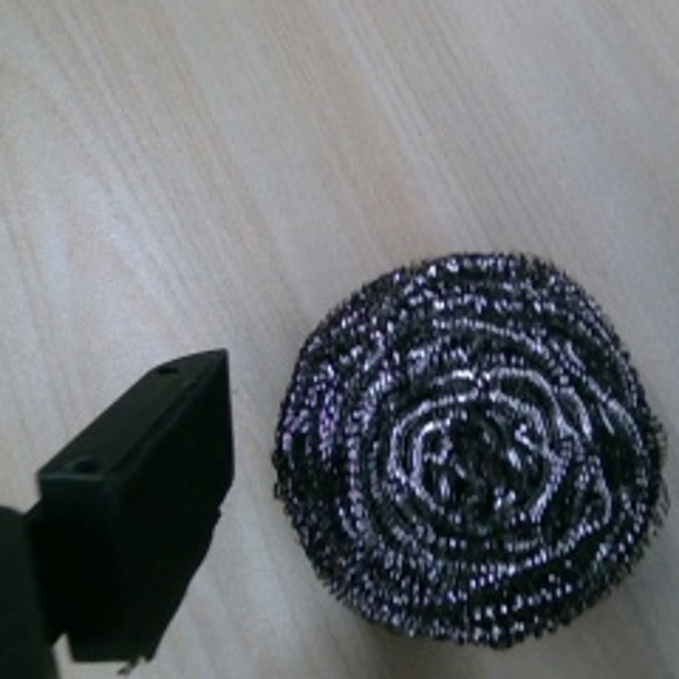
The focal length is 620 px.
please estimate depth for the round steel-wool scourer
In mm, please. 83 millimetres
Tell me the width of the round steel-wool scourer in the real world. In mm, please. 54 millimetres
